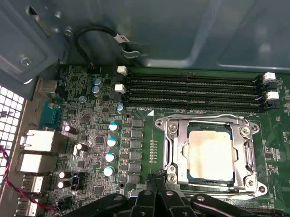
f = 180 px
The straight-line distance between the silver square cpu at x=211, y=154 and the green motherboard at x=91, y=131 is 12 cm.
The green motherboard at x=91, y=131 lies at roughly 18 cm from the camera.
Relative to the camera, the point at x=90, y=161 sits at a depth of 17 cm.
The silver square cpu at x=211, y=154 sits 16 cm from the camera.
